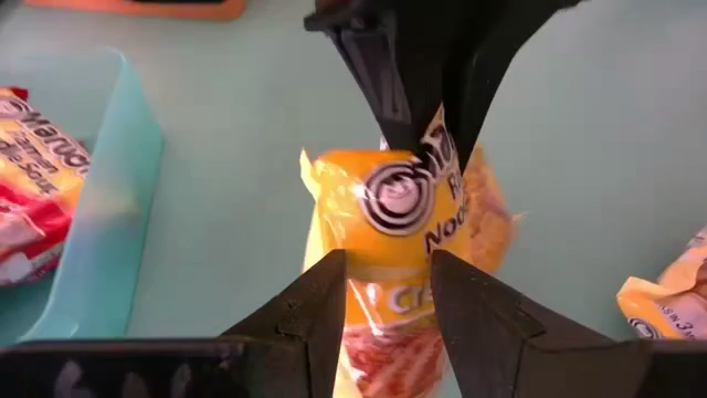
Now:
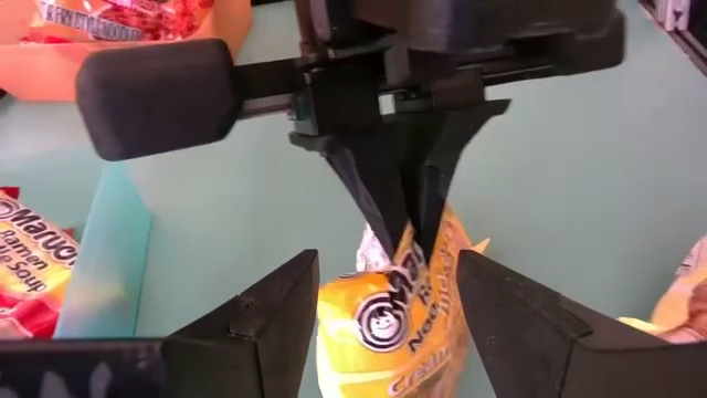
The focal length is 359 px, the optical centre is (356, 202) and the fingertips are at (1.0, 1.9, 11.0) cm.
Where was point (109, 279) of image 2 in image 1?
[121, 193]
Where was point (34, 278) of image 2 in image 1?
[45, 180]
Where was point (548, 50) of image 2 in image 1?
out of view
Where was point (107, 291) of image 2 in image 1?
[119, 203]
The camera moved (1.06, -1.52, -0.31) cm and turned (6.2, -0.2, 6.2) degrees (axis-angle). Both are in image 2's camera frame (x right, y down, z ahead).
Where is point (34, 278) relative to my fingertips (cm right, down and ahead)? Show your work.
Same point in image 1: (45, 180)
Lens distortion: small
With the camera's turn undone = (45, 180) rotated by (-6.2, 0.2, -6.2) degrees = (47, 253)
Disparity in y = 253 - 278 = -25 px
Pixels from centre = 253 - 202 = 51 px
Depth = (focal length · move down - pixels from centre · move ahead) / disparity = (359 · (-1.52) - 51 · (-0.31)) / (-25) = (-545.68 - (-15.81)) / (-25) = -529.87 / (-25) = 21.2 cm
Right of the camera ≈ -19.3 cm
Down from the camera ≈ 4.5 cm
From the fingertips = (right, down, depth) - fingertips = (-19.3, 4.5, 21.2) - (1.0, 1.9, 11.0) = (-20.3, 2.6, 10.2) cm
Between the fingers? no
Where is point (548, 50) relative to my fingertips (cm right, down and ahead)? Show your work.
Same point in image 1: out of view, so can't triangulate
Depth by eye ≈ 13.8 cm
Right of the camera = (x - centre x) · depth / focal length = (548 - 356) · 13.8 / 359 = 7.4 cm
Down from the camera = (y - centre y) · depth / focal length = (50 - 202) · 13.8 / 359 = -5.8 cm
From the fingertips = (right, down, depth) - fingertips = (7.4, -5.8, 13.8) - (1.0, 1.9, 11.0) = (6.4, -7.7, 2.8) cm
Between the fingers? no
